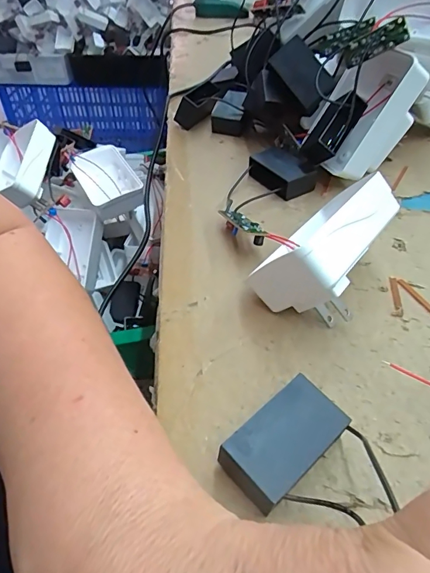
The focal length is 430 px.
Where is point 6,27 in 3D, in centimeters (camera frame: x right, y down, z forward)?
(-71.1, -88.2, 145.5)

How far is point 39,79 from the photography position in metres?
1.48

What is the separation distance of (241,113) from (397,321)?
0.806 feet

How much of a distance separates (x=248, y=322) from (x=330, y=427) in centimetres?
7.7

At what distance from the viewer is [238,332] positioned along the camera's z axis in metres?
0.23

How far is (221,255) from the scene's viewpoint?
0.28 meters

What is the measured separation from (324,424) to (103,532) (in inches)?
3.86

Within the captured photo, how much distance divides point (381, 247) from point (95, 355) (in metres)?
0.20

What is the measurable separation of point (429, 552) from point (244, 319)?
0.499 feet

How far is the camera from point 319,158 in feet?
1.03

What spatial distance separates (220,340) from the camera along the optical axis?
0.23 m

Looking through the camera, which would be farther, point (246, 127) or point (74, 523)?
point (246, 127)

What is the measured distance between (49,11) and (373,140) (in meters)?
1.52

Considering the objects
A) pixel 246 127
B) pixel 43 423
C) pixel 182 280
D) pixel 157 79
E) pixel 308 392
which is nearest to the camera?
pixel 43 423

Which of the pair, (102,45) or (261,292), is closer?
(261,292)

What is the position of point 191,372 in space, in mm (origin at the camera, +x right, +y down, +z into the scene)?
(-12, 42, 214)

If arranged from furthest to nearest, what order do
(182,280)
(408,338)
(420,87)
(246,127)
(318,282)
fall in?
(246,127) → (420,87) → (182,280) → (408,338) → (318,282)

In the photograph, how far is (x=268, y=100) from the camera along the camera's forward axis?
335mm

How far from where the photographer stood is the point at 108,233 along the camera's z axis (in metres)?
0.53

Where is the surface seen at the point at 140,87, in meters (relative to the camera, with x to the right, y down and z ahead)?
(-0.254, -0.676, 1.449)

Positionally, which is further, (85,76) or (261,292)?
(85,76)

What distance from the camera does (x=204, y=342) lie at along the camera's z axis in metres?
0.23

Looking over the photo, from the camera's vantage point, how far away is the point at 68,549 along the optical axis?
10.7 centimetres
